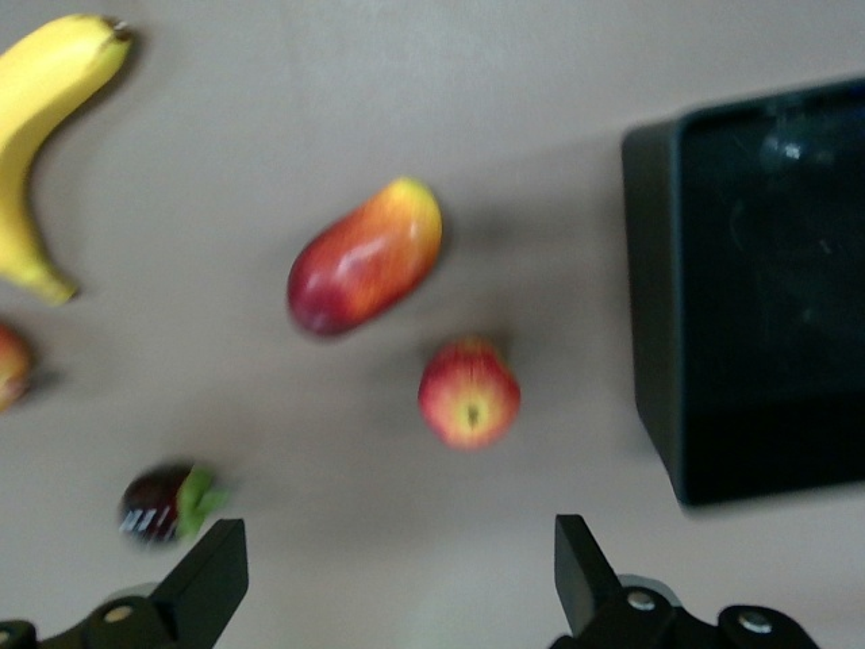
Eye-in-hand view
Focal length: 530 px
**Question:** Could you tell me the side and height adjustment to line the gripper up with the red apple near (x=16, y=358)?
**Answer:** left 287 mm / up 24 mm

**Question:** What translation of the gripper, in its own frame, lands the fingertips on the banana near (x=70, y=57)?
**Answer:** left 197 mm / up 204 mm / forward 148 mm

